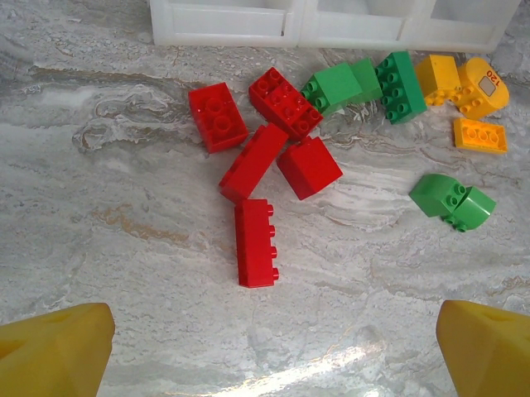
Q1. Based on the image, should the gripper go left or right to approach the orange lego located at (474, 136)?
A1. Right.

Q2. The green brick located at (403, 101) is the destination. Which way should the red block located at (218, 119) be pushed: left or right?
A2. Right.

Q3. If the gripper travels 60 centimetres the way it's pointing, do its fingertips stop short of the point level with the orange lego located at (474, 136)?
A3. No.

